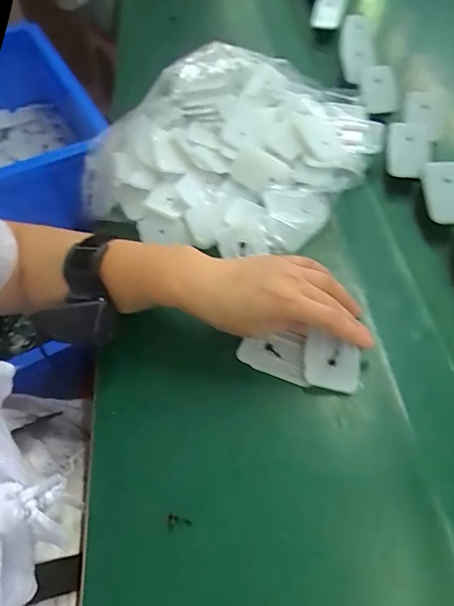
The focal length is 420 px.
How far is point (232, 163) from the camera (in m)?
0.430
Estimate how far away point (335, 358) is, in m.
0.339
